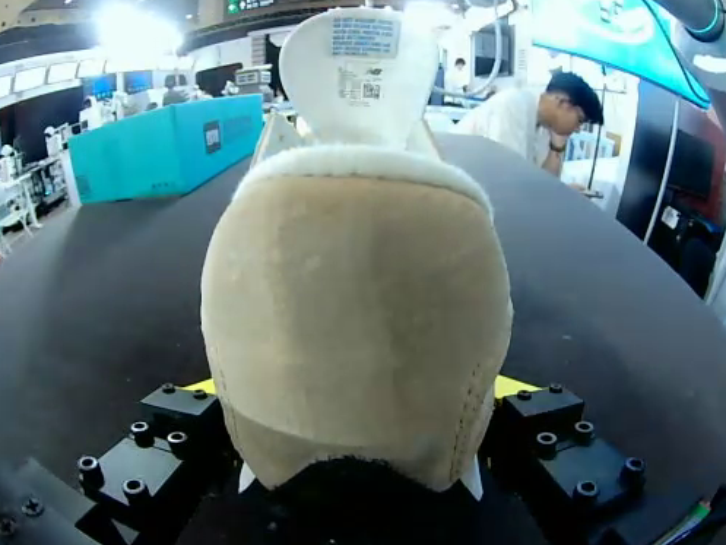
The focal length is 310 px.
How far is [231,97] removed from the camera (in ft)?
1.58

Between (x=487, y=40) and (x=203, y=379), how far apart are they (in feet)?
20.00

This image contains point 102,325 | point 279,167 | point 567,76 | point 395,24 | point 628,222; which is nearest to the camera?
point 279,167

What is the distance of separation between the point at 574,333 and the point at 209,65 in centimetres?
710.8

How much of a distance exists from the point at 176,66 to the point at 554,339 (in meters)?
7.27

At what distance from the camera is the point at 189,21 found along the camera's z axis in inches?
160.58

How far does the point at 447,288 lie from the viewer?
0.06m

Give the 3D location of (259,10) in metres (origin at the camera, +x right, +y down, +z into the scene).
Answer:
(-2.072, -5.110, 4.202)

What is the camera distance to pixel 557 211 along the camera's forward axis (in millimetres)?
353

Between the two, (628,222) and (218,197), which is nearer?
(218,197)

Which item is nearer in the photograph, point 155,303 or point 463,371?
point 463,371

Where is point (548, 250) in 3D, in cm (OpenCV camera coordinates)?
(18.1, -1.9, 26.3)

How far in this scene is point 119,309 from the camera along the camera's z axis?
185mm

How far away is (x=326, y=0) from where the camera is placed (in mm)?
4154

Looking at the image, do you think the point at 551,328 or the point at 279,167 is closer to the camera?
the point at 279,167

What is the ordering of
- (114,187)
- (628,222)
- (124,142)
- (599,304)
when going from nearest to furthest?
(599,304), (124,142), (114,187), (628,222)

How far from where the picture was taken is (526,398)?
0.07m

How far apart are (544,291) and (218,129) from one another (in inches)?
21.34

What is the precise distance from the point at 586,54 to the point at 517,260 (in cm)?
136.2

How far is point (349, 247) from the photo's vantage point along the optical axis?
0.171 ft

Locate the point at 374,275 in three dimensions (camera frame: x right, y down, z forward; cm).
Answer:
(0.2, 0.1, 5.3)

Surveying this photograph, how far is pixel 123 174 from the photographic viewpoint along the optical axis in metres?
0.38
